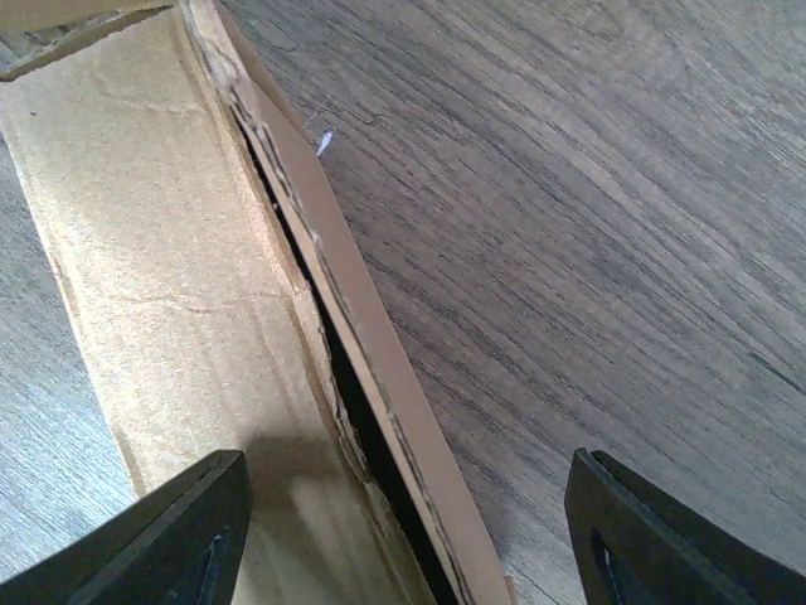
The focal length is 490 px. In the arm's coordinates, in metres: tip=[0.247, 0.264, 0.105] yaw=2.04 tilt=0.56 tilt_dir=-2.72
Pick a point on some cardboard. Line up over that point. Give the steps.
Cardboard: at (233, 327)
Going straight down, the gripper lands at: (408, 480)
Gap right in the image ≈ -0.035 m
Gap up in the image ≈ 0.029 m
Image right, in the arm's axes = (cos(yaw), sin(yaw)) = (cos(2.04), sin(2.04)) = (-0.452, 0.892)
Image up, in the arm's axes = (-sin(yaw), cos(yaw)) = (-0.892, -0.452)
Move = gap right × image right + gap up × image up = -0.035 × (-0.452, 0.892) + 0.029 × (-0.892, -0.452) = (-0.010, -0.044) m
Goal = tip + move = (0.247, 0.264) + (-0.010, -0.044) = (0.237, 0.220) m
Length of the move = √((-0.010)² + (-0.044)²) = 0.045 m
Lined up before the move (within 0.02 m)? 0.045 ≥ 0.02, so no
